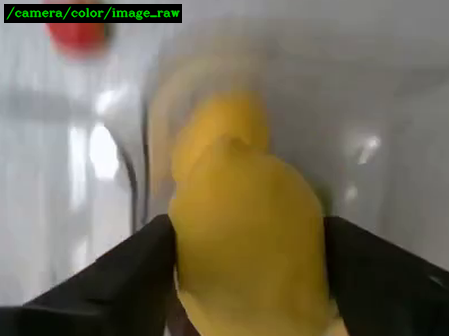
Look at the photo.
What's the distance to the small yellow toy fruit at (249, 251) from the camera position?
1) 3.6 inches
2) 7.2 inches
1) 3.6 inches
